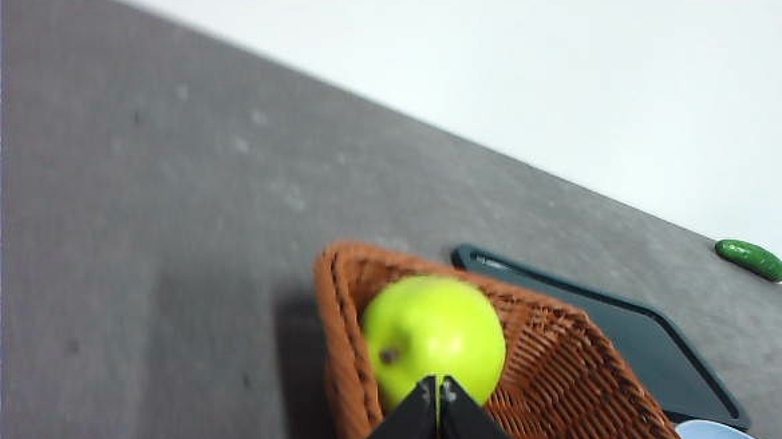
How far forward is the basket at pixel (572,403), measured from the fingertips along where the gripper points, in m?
0.199
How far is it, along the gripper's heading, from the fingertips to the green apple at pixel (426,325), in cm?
12.3
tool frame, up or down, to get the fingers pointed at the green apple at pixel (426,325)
down
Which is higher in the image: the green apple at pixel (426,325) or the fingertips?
the green apple at pixel (426,325)
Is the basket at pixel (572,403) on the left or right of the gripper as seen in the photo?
right
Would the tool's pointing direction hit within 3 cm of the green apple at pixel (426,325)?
no
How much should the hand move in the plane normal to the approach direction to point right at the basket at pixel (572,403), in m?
0.080 to the right, then 0.129 down
